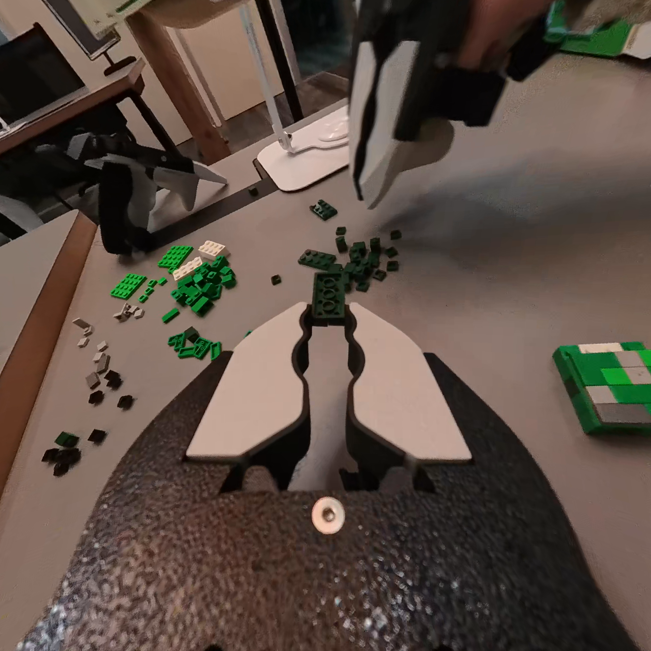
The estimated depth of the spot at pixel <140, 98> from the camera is 137 centimetres.
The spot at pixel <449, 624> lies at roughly 4 centimetres from the camera.
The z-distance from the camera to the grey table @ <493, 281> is 18 centimetres.
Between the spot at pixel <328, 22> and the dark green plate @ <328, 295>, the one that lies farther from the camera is the spot at pixel <328, 22>.
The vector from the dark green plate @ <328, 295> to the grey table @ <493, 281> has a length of 12 centimetres.
